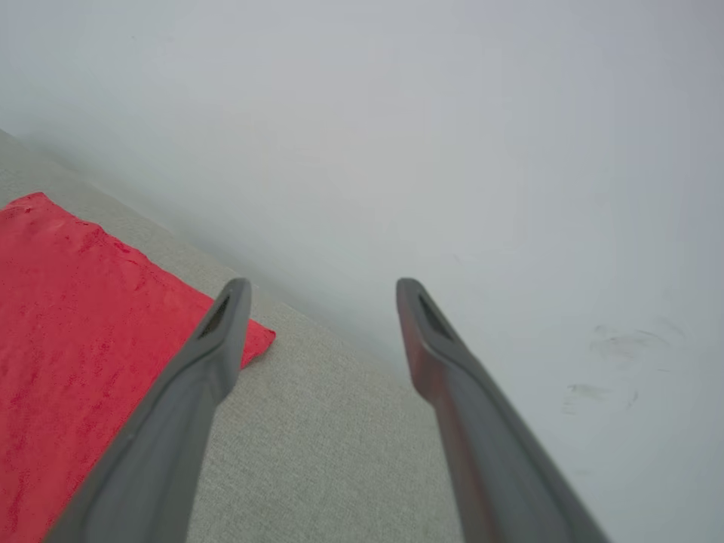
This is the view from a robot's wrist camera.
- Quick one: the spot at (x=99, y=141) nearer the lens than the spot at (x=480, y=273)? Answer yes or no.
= No
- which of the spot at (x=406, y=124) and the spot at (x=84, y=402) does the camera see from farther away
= spot at (x=406, y=124)
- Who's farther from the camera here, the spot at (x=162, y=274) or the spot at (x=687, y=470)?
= spot at (x=687, y=470)
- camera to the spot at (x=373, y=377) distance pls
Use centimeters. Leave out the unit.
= 44.1
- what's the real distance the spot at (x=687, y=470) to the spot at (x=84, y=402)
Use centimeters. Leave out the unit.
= 78.6
